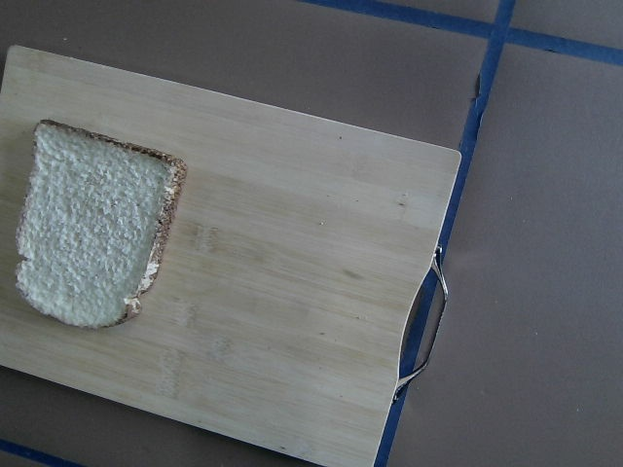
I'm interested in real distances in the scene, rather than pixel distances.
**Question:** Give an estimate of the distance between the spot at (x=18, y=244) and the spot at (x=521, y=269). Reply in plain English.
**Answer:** Roughly 36.8 cm.

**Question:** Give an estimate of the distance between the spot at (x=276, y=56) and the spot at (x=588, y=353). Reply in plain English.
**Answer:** Roughly 30.7 cm.

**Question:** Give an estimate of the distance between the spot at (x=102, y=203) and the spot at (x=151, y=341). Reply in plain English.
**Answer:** Roughly 10.9 cm.

